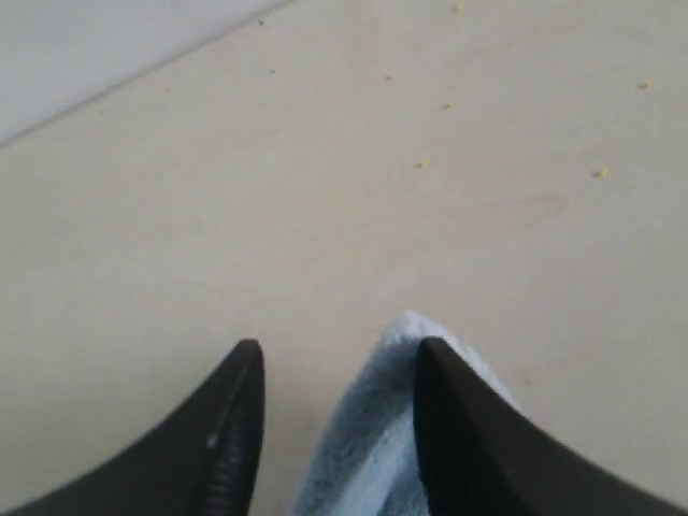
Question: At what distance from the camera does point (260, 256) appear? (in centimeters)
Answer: ~19.7 centimeters

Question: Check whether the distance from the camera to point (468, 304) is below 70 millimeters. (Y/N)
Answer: N

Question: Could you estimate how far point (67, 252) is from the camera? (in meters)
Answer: ~0.237 meters

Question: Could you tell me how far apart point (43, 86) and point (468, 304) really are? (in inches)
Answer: ~8.2 inches

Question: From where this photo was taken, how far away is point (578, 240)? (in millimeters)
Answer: ~157 millimeters

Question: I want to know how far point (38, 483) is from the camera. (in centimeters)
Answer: ~21.1 centimeters

